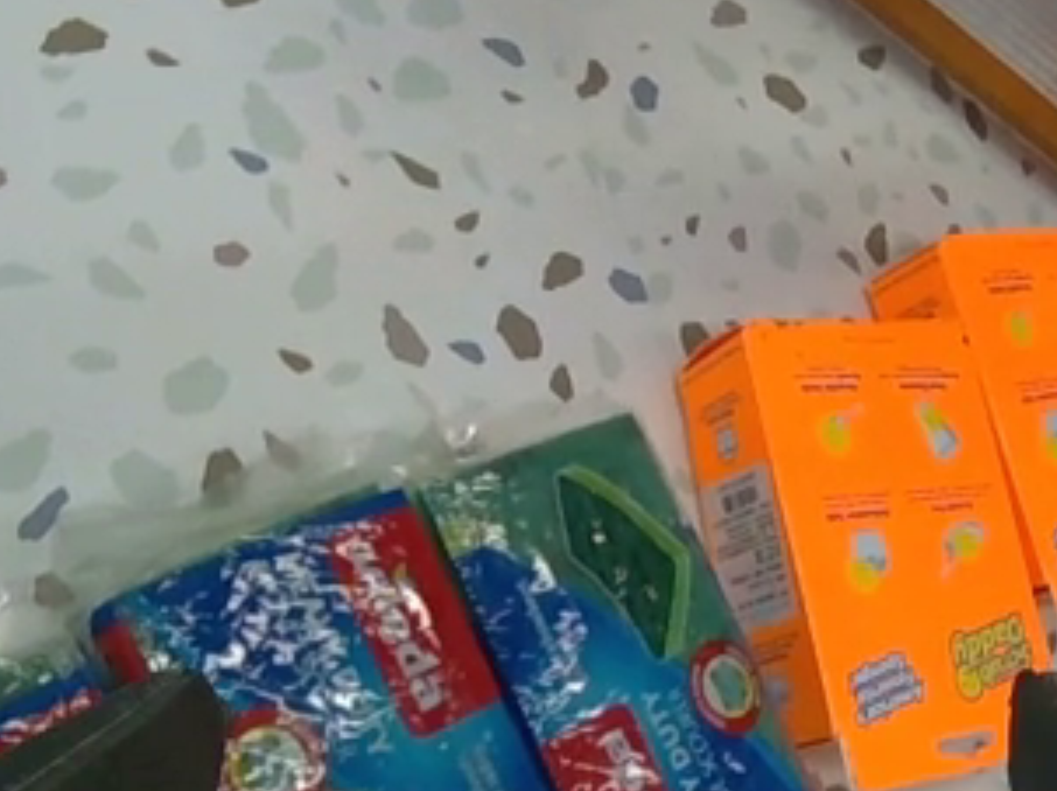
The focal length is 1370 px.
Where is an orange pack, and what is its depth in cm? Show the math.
Pixel: (859, 537)
Endpoints: (811, 325), (920, 781)
Span in pixels = √((920 − 811)² + (781 − 325)²) = 469 px
True span ≈ 15.0 cm
Distance from the camera = focal length × true span / span in pixels = 1370 × 15.0 / 469 = 43.8 cm
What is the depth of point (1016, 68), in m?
0.60
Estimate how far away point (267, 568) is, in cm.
30.5
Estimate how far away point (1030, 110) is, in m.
0.59
